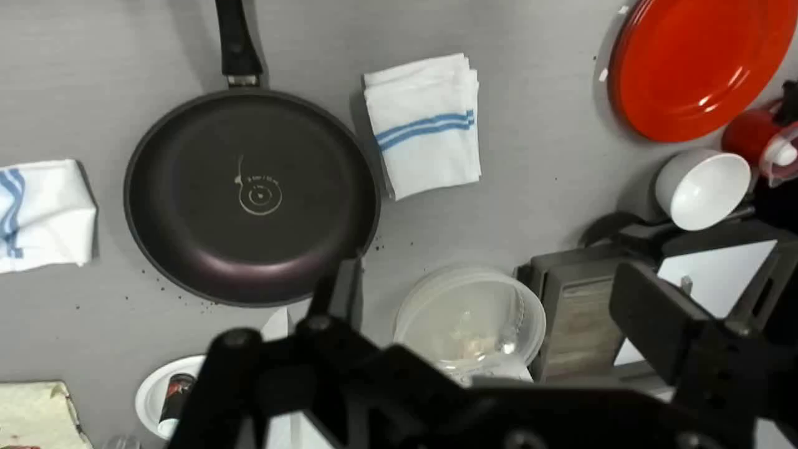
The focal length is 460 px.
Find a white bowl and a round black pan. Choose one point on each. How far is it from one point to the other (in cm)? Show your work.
White bowl: at (705, 176), depth ≈ 68.9 cm
Round black pan: at (253, 194), depth ≈ 60.3 cm
Difference in the image plane ≈ 65.3 cm
Depth difference = 68.9 - 60.3 = 8.6 cm
Straight-line distance = sqrt(difference in the image plane^2 + depth difference^2) = sqrt(65.3^2 + 8.6^2) = 65.9 cm
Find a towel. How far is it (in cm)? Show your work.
Pixel: (419, 92)
Edges: (415, 62), (444, 186)
Span in pixels = sqrt((444 - 415)^2 + (186 - 62)^2) = 127 px
Real span ≈ 17.2 cm
Depth = focal length * real span / span in pixels = 460 * 17.2 / 127 = 62.3 cm
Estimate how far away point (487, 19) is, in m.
0.560
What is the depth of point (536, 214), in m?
0.723
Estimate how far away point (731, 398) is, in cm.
8.6
